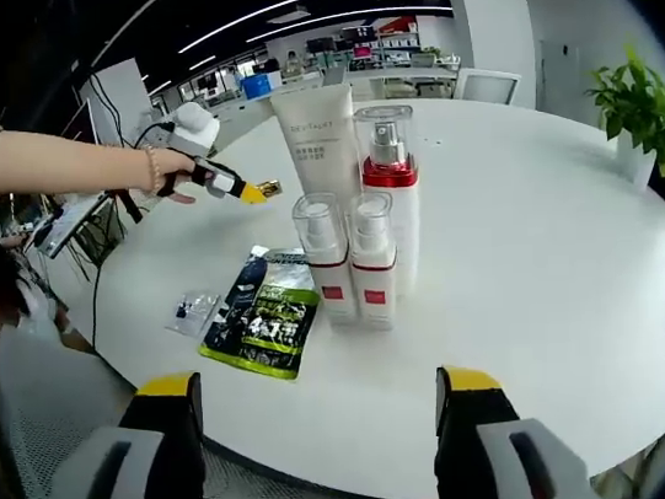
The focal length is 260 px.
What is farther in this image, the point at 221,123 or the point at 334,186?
the point at 221,123

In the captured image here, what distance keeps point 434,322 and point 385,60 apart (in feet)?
16.60

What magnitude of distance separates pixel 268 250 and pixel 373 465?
0.897 feet

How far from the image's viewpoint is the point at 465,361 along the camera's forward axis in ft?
0.58

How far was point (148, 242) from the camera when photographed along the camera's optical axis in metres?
0.44

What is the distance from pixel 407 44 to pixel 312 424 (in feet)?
17.52

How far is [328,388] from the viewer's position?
18.5cm

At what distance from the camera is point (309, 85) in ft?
7.29

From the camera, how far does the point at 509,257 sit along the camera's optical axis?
0.24 meters

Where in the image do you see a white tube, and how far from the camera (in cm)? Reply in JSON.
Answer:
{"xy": [315, 137], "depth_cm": 16.9}

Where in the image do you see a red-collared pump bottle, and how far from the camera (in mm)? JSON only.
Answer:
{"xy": [387, 180], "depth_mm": 162}

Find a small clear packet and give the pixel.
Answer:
(191,311)

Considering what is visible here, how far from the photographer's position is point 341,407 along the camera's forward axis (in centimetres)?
17.1

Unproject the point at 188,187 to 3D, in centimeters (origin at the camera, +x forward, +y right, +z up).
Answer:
(62.0, -39.2, 17.5)

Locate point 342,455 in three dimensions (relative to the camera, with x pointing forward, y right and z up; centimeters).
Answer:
(14.2, 0.9, -14.6)

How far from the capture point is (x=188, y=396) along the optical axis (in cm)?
7.6

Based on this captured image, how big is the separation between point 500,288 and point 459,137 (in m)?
0.45

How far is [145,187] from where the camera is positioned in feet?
0.92

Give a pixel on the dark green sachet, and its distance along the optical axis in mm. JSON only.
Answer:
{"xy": [263, 314], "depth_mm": 250}

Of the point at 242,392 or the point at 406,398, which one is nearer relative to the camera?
the point at 406,398

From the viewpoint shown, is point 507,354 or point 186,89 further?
point 186,89
